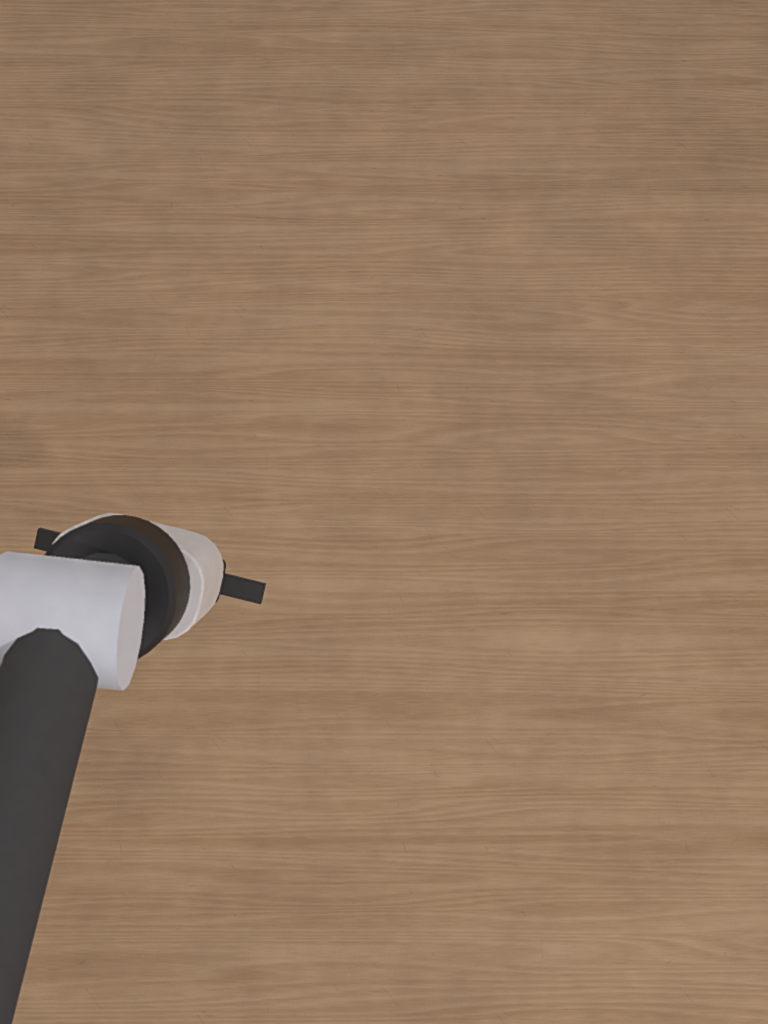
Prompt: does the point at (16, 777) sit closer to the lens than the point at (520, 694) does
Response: yep

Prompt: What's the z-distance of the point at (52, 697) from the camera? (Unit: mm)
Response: 667 mm or so.

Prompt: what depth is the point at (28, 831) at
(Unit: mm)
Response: It's 634 mm away.

